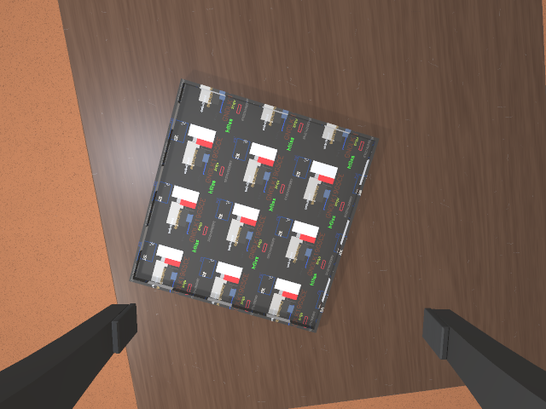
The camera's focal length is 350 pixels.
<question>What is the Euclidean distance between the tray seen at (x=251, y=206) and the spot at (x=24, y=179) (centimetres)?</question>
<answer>118.9 centimetres.</answer>
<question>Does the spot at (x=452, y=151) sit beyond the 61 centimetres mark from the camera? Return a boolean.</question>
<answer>False</answer>
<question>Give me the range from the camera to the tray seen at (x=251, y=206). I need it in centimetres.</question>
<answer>41.7 centimetres.</answer>
